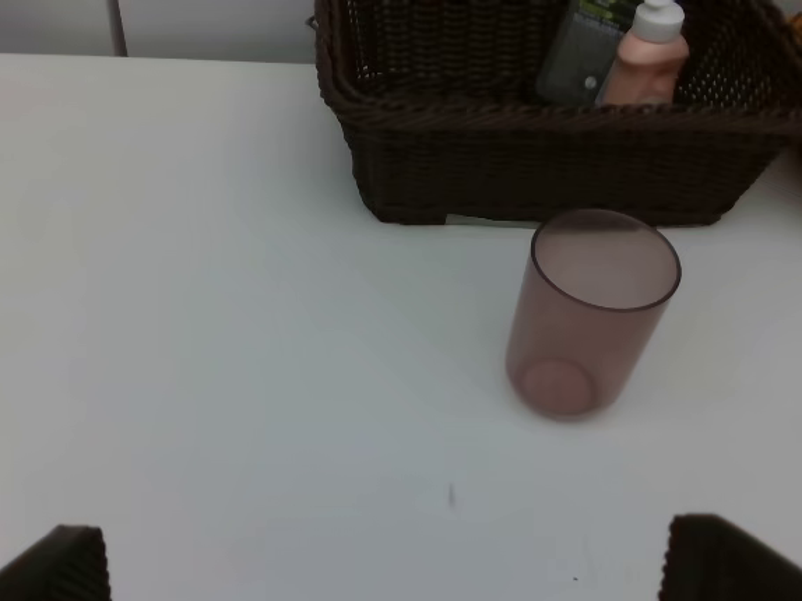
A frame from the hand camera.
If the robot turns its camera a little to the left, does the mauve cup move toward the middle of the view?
no
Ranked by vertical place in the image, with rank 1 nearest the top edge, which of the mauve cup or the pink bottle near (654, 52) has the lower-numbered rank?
the pink bottle
